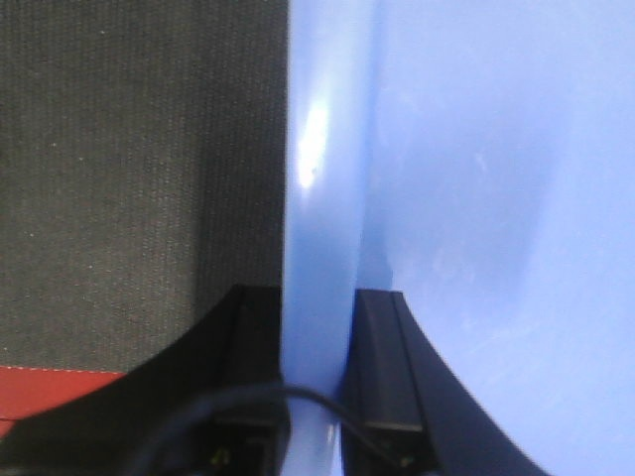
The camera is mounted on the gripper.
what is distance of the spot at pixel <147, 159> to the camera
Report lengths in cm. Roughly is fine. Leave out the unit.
19
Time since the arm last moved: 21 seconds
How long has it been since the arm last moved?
21 seconds
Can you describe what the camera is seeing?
A smooth, shiny blue object with a rounded edge fills the right side of this close-up. On the left is a dark, woven-looking surface with a strip of red below it. The black gripper fingers reach in from the bottom, on either side of the blue edge, with a blurry dark cord in front.
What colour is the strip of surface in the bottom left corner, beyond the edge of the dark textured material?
Red
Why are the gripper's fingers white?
They aren't white; they're black.
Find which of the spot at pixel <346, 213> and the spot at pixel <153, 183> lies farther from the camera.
spot at pixel <153, 183>
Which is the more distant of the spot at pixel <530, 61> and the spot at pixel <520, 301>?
spot at pixel <520, 301>
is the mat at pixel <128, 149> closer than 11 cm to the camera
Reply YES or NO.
NO
